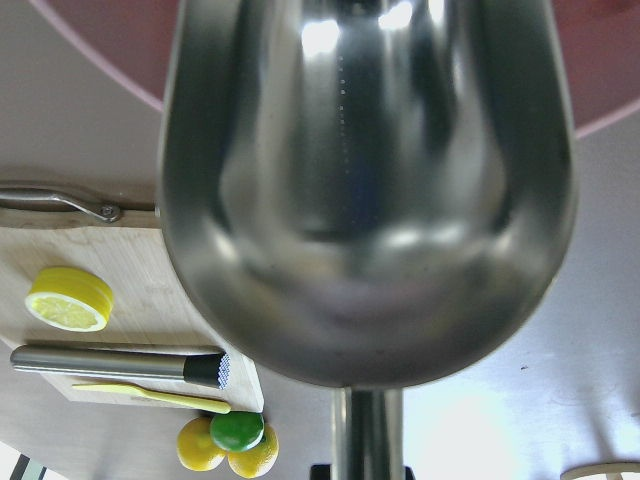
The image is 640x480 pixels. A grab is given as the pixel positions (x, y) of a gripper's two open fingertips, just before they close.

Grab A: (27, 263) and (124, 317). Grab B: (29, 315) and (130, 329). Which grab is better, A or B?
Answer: A

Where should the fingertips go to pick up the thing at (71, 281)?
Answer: [[19, 276], [126, 312]]

